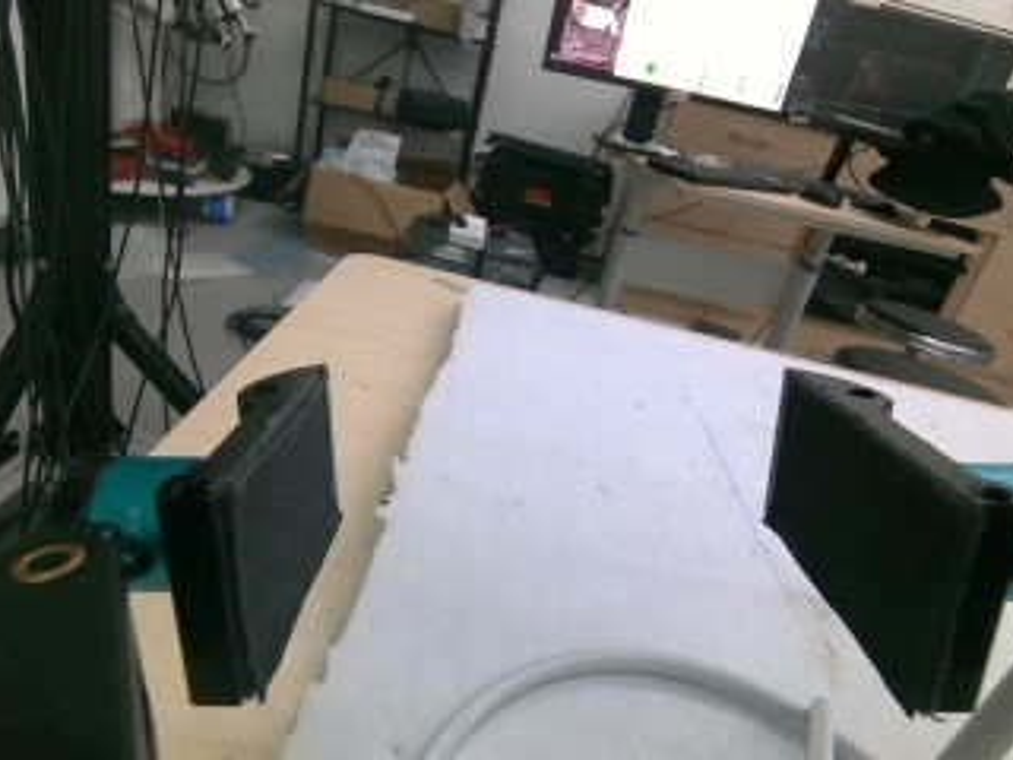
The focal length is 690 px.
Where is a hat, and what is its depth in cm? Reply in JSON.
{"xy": [960, 144], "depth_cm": 153.6}
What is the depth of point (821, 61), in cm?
185.3
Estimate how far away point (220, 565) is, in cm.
7.0
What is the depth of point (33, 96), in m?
0.863
